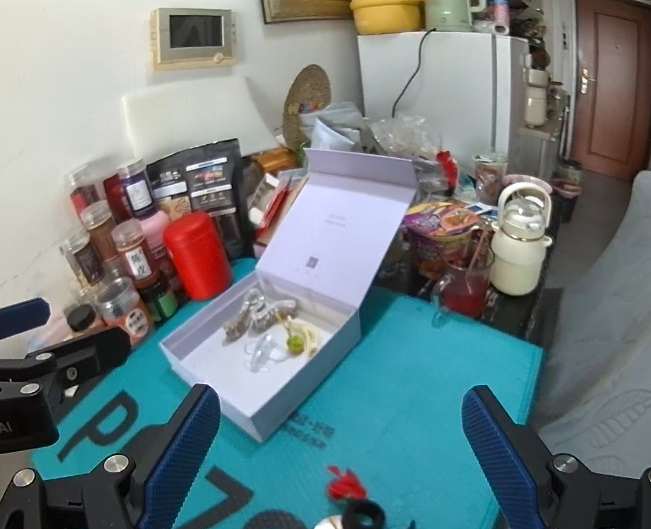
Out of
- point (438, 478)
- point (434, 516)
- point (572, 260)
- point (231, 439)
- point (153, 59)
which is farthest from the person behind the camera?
point (572, 260)

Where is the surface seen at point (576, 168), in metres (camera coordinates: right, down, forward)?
(2.003, -0.820, 2.316)

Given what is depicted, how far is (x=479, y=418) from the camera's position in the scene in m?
0.10

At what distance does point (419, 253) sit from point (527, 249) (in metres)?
0.20

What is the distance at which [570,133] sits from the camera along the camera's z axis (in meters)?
2.89

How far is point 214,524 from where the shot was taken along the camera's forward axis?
0.32 m

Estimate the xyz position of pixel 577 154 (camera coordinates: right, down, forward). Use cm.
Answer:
(263.3, -122.4, 299.5)

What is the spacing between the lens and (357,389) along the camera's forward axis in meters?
0.47

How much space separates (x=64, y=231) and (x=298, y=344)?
544 millimetres

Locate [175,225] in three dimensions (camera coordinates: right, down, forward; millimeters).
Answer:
(-285, -76, 639)

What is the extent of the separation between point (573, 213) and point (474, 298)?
2420 millimetres

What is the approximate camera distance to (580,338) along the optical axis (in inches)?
24.33

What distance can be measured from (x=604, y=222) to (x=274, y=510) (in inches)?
110.75

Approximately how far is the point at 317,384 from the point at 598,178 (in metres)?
3.73

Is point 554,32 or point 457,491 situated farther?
point 554,32

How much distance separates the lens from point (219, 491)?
1.174ft

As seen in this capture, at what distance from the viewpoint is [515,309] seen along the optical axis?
560 millimetres

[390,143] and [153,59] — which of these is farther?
[390,143]

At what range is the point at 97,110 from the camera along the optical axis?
0.59m

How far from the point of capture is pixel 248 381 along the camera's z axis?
50.0cm

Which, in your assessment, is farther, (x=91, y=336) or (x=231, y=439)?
(x=231, y=439)

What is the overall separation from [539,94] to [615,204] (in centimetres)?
176.4

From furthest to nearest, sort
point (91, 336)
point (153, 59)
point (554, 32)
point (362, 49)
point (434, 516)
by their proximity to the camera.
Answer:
1. point (554, 32)
2. point (362, 49)
3. point (153, 59)
4. point (434, 516)
5. point (91, 336)
